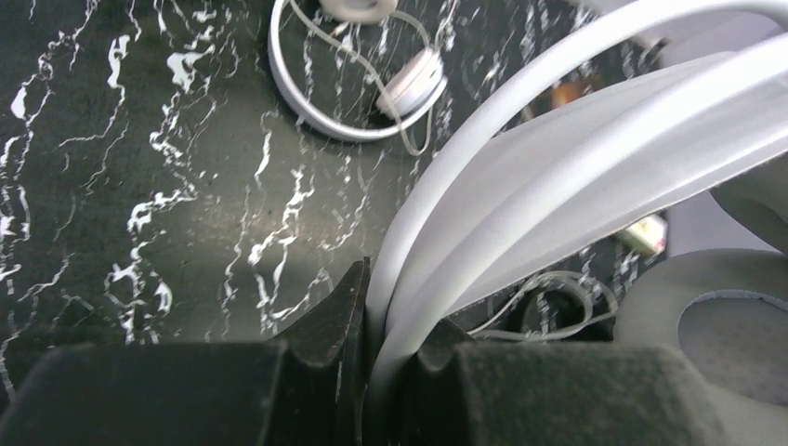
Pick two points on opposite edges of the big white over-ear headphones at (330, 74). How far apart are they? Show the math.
Physical size ≈ 17.9 cm
Endpoints: (268, 53), (430, 108)
Apparent size = √((430 − 268)² + (108 − 53)²) = 171 px
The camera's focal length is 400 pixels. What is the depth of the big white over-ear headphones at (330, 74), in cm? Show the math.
Distance from the camera = focal length × physical size / apparent size = 400 × 17.9 / 171 = 41.9 cm
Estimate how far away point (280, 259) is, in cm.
41.1
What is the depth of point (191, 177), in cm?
38.1
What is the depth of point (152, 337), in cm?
35.1
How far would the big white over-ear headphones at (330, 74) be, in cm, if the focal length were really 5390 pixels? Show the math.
Distance from the camera = focal length × physical size / apparent size = 5390 × 17.9 / 171 = 564.2 cm
